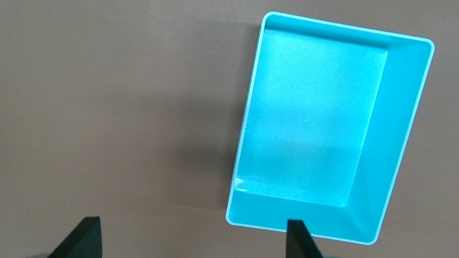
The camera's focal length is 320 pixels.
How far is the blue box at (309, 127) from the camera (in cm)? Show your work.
Actual size ≈ 25.1 cm
Opposite edges: (244, 115), (404, 145)
Size in the image = √((404 - 244)² + (145 - 115)²) = 163 px
Distance from the camera = focal length × actual size / size in the image = 320 × 25.1 / 163 = 49.3 cm
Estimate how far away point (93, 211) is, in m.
0.592
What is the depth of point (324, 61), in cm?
53.7
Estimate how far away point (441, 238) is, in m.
0.601
